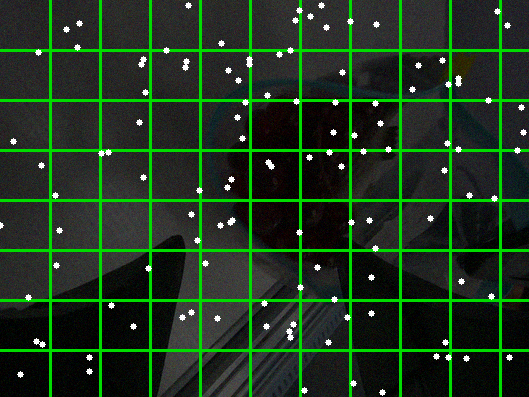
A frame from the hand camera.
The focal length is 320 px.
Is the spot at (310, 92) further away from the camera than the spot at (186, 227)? No
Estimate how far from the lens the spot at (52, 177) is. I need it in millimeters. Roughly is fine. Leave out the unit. 200
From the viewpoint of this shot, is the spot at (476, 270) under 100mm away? No
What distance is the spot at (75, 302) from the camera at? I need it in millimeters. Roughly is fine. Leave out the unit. 71
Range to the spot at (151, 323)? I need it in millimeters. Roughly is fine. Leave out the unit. 103
